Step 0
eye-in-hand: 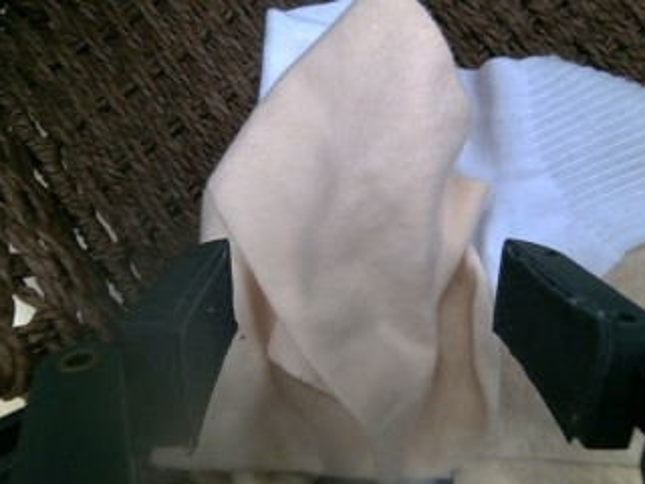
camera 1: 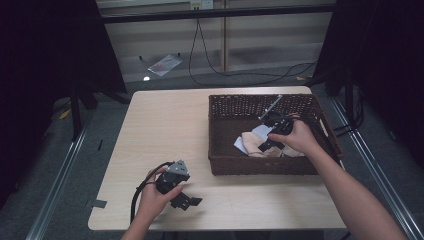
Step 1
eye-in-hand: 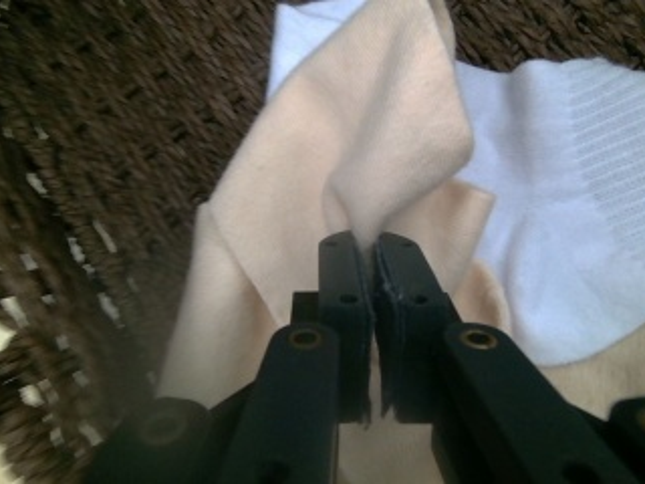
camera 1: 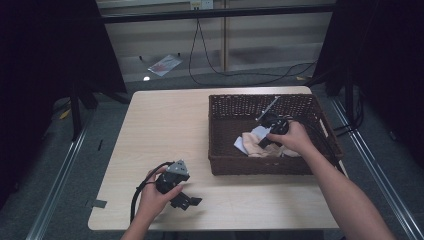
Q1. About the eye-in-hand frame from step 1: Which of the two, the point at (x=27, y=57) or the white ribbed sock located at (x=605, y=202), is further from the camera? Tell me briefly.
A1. The point at (x=27, y=57) is further away.

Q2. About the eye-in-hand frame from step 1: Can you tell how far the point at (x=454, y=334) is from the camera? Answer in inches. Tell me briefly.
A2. The camera is 2.8in from the point at (x=454, y=334).

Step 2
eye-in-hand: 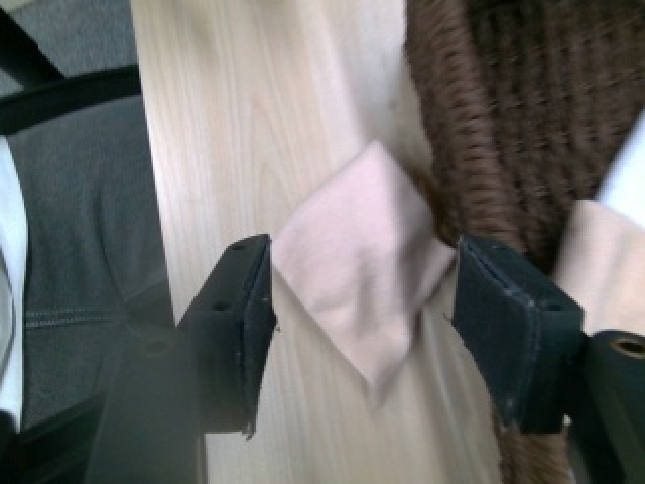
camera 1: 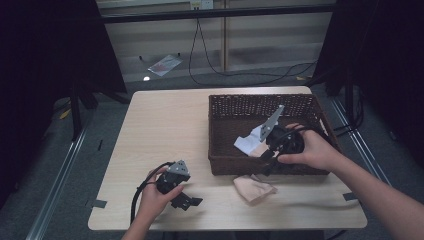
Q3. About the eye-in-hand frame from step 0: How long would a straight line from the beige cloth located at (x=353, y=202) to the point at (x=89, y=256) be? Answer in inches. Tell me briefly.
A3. Straight line: 4.2in.

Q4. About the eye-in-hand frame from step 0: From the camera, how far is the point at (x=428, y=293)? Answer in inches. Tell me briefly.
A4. It's about 4.7in away.

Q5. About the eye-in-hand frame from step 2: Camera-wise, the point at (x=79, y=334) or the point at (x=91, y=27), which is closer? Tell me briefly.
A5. The nearer one is the point at (x=79, y=334).

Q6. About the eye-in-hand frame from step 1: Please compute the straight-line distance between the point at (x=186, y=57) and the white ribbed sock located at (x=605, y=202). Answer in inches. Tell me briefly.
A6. I'd say 5.7in.

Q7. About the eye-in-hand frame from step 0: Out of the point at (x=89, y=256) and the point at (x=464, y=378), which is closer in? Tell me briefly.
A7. the point at (x=464, y=378)

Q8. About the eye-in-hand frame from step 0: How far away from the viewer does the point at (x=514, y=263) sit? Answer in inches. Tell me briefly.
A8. The camera is 3.5in from the point at (x=514, y=263).

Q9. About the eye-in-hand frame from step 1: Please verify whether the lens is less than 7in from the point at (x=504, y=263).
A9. Yes

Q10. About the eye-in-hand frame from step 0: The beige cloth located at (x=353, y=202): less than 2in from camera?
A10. No

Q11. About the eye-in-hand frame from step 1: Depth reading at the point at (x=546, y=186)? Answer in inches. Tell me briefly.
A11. Close to 4.9in.

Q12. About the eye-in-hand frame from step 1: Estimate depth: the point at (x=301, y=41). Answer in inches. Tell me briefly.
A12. It's roughly 5.5in from the lens.

